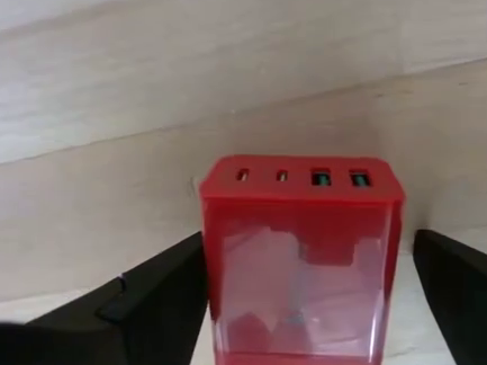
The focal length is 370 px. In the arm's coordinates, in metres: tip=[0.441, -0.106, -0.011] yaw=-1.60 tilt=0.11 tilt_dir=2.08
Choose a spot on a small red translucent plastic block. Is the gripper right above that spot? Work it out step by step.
Small red translucent plastic block: at (301, 269)
Spot straight below the gripper: (321, 245)
Gap right in the picture ≈ -0.004 m
Gap up in the picture ≈ 0.011 m (measured parallel to the ground, though from here the point appears below the landing spot)
Picture right, in the arm's axes = (cos(yaw), sin(yaw)) = (cos(-1.60), sin(-1.60)) = (-0.029, -1.000)
Picture up, in the arm's axes = (-sin(yaw), cos(yaw)) = (1.000, -0.029)
Move = gap right × picture right + gap up × picture up = -0.004 × (-0.029, -1.000) + 0.011 × (1.000, -0.029) = (0.011, 0.004) m
Target = tip + move = (0.441, -0.106) + (0.011, 0.004) = (0.452, -0.102) m
Distance to move = √(0.011² + 0.004²) = 0.012 m
Lined up (within 0.02 m)? 0.012 < 0.02, so yes
